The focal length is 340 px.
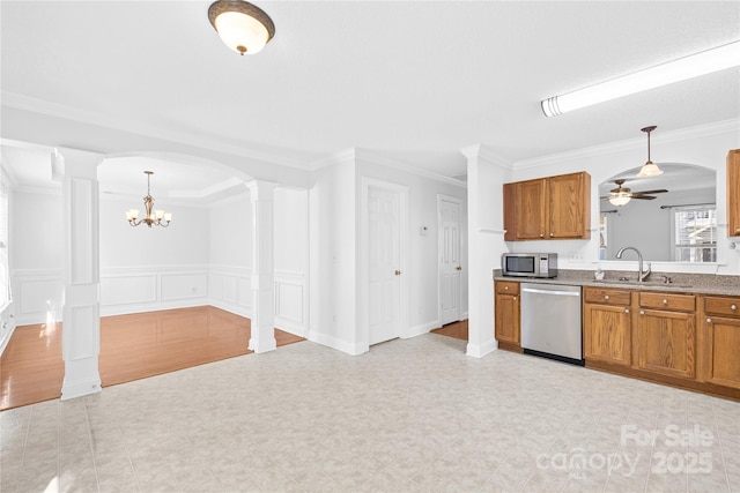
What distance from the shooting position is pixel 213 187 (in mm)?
6746

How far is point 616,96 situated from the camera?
8.52ft

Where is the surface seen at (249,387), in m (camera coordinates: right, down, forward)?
(-1.19, 1.39, 3.32)

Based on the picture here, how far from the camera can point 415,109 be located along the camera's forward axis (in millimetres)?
3082

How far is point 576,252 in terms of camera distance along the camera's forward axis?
172 inches

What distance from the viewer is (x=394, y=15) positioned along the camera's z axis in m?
1.85

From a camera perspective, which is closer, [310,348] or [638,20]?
[638,20]

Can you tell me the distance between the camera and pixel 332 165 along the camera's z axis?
182 inches

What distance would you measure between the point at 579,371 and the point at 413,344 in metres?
1.97

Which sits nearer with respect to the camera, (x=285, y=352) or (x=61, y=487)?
(x=61, y=487)

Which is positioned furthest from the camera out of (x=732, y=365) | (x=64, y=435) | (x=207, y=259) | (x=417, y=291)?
(x=207, y=259)

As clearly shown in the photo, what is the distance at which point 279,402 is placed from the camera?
9.80 feet

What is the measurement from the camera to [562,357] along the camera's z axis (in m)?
3.94

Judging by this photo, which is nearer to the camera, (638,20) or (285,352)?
(638,20)

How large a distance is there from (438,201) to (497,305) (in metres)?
2.00

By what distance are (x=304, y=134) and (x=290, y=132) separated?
0.50 feet

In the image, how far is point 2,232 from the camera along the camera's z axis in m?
4.86

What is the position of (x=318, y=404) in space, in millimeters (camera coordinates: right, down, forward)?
(-448, 1379, 2936)

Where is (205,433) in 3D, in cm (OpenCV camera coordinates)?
(-122, 138, 249)

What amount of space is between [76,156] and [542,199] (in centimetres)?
510

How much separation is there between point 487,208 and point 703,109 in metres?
2.13

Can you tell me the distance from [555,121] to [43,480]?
478 cm

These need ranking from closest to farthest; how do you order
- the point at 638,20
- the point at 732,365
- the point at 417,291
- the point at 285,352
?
the point at 638,20
the point at 732,365
the point at 285,352
the point at 417,291
